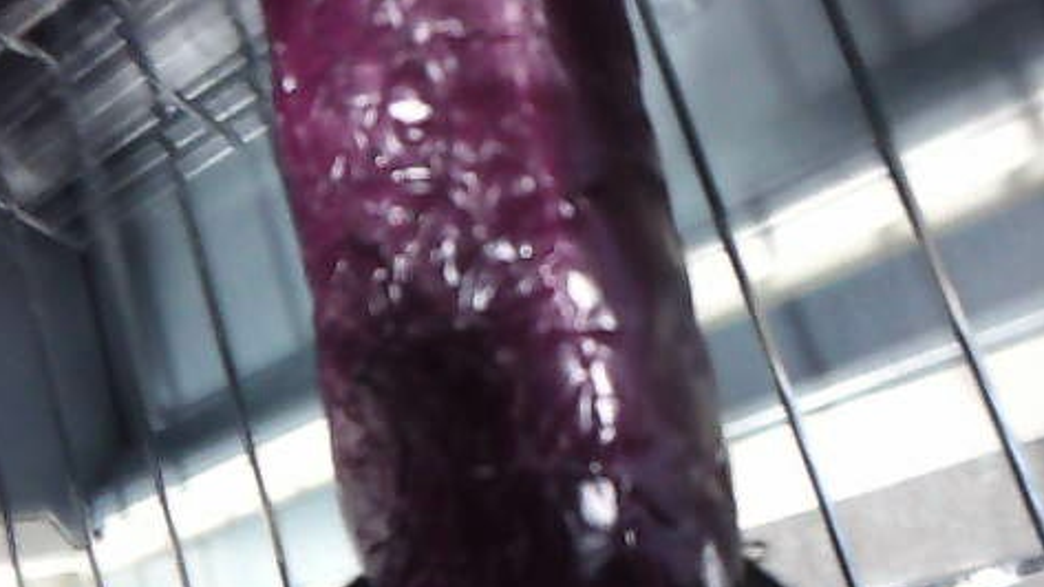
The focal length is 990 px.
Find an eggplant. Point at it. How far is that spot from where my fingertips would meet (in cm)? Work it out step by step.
Where the fingertips would meet: pixel (570, 575), depth ≈ 13.4 cm
Eggplant: pixel (486, 321), depth ≈ 9.4 cm
Forward = object depth - fingertip depth = 9.4 - 13.4 = -4.0 cm
Right of the fingertips ≈ -0.8 cm
Down from the fingertips ≈ -3.2 cm
Distance = √(forward² + right² + down²) = √((-4.0)² + (-0.8)² + (-3.2)²) = 5.2 cm
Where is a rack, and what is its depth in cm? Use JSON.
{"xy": [888, 343], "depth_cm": 16.2}
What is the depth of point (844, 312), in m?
0.167
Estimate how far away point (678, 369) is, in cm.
10.0
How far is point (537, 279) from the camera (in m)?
0.093
